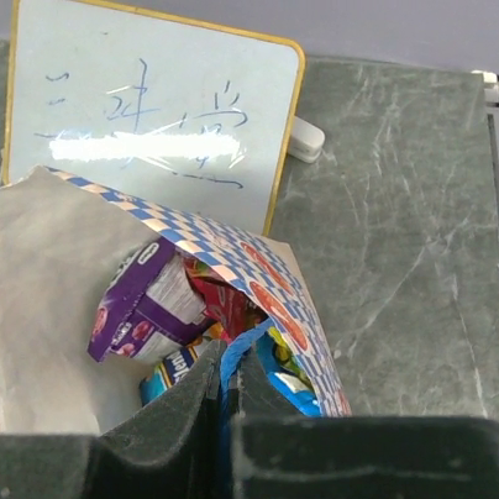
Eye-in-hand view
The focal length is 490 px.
Question: To get to the whiteboard @ x=168, y=110, what vertical direction in the photo does the purple packet need to move in?
Answer: up

Question: Does the purple packet measure over 120 millimeters across?
Answer: No.

